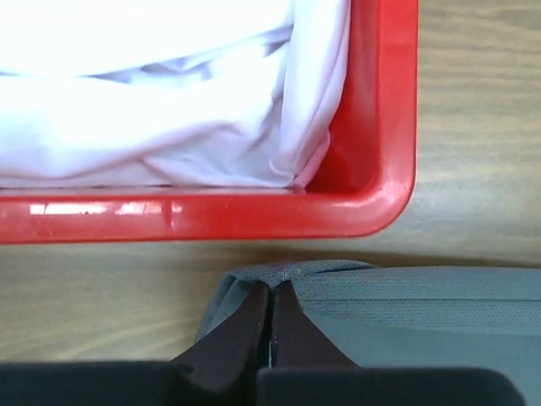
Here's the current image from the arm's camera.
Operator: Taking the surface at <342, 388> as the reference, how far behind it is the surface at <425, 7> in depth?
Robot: ~18.7 cm.
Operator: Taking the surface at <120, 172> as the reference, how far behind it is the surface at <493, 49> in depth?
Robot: ~4.8 cm.
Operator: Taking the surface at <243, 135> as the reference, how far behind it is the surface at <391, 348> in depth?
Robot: ~4.3 cm.
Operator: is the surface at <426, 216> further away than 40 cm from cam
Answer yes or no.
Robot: No.
